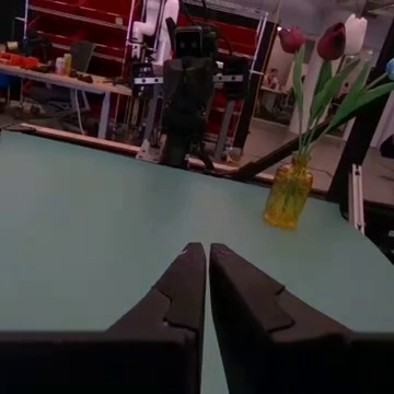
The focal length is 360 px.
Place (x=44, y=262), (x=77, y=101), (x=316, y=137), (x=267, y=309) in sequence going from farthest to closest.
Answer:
(x=77, y=101) → (x=316, y=137) → (x=44, y=262) → (x=267, y=309)

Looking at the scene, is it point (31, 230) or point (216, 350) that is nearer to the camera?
point (216, 350)

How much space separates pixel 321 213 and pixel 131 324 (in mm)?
720

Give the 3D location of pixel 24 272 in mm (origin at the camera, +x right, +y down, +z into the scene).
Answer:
(-180, 80, 359)

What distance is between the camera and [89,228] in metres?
0.468

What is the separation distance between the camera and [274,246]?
546 mm

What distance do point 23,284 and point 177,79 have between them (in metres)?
0.368

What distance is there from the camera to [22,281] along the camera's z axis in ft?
1.135

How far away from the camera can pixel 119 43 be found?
12.651 ft

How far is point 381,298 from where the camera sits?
47.7 centimetres

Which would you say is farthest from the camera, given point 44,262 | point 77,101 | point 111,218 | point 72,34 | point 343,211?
point 72,34

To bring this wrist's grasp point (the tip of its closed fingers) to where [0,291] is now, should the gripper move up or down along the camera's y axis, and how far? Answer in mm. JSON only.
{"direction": "down", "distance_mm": 71}

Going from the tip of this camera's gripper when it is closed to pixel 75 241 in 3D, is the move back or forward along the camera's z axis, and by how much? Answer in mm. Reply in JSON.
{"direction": "forward", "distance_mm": 324}

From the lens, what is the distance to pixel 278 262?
1.656ft

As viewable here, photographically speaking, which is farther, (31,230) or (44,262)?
(31,230)

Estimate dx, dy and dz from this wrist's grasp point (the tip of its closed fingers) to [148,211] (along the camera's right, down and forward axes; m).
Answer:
(-0.083, 0.002, 0.454)

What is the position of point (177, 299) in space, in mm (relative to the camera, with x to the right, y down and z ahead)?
(-4, 20, 69)

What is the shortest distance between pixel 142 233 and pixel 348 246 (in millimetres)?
353

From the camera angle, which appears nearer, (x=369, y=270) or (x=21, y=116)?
(x=369, y=270)

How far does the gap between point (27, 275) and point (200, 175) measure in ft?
1.582

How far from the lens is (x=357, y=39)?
1.544ft

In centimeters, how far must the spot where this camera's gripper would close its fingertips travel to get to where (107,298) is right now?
27.7

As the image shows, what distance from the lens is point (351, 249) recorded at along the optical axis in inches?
23.50

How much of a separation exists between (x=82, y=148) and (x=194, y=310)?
2.537 ft

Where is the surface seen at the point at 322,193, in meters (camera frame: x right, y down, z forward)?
(0.283, -0.009, 0.821)

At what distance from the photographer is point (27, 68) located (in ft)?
8.946

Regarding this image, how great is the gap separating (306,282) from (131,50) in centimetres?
279.8
